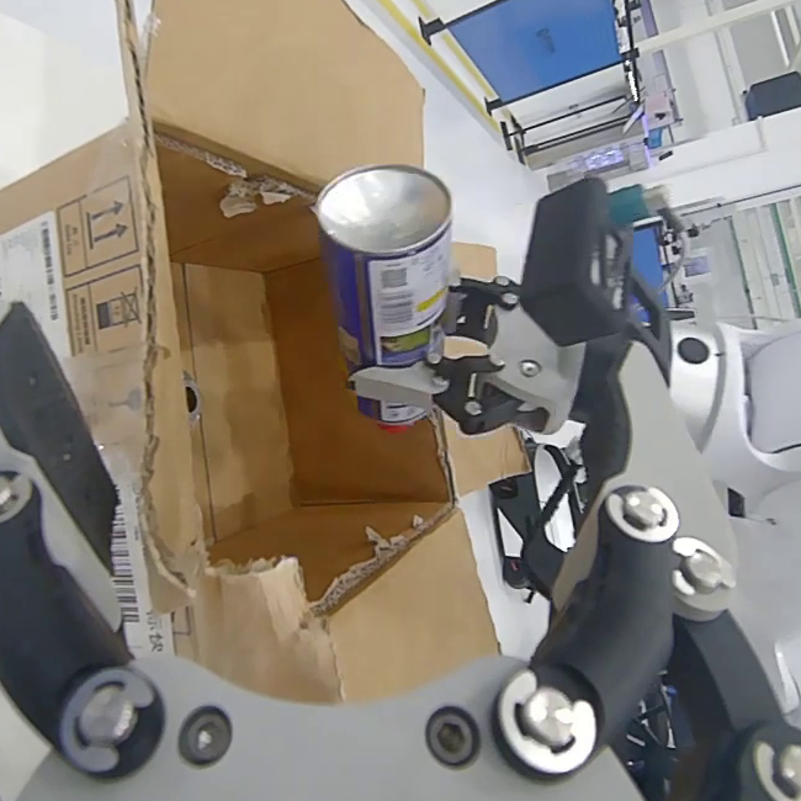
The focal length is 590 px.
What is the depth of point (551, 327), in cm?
24.1
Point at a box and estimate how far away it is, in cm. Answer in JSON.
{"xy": [303, 540], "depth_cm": 41.9}
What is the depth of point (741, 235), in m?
5.706
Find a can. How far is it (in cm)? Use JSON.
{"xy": [381, 219], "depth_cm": 27.9}
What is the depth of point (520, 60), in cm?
399.3
